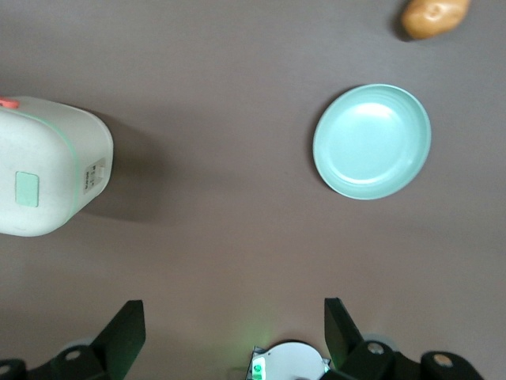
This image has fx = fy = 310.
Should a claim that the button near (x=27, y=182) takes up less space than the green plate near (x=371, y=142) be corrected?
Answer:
No.
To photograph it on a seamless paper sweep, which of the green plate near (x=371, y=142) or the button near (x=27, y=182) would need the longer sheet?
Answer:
The green plate.
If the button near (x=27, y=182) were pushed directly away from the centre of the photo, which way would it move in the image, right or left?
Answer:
Left.
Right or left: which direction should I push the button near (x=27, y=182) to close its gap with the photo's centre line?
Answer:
Right.
